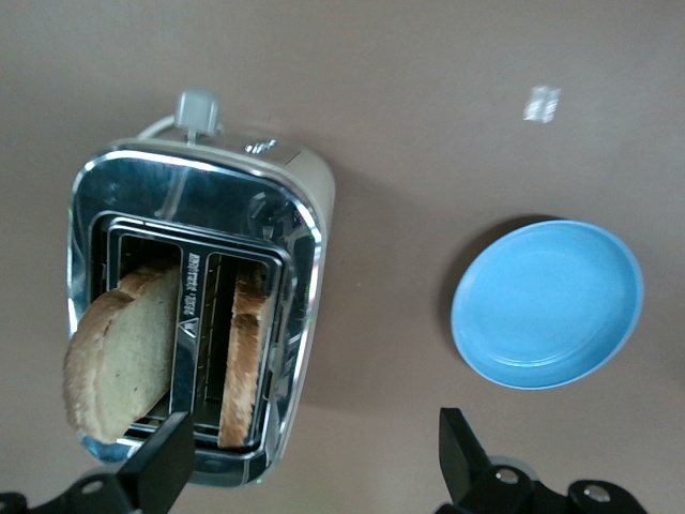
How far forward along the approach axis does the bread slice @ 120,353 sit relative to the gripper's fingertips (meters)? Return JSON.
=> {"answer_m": 0.077}
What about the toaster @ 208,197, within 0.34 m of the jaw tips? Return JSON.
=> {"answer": true}
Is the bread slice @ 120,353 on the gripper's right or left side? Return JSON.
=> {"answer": "left"}
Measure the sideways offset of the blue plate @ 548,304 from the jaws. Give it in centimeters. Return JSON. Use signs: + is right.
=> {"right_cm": 23.2}
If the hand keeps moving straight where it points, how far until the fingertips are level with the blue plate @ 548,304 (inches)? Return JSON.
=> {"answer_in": 11.4}
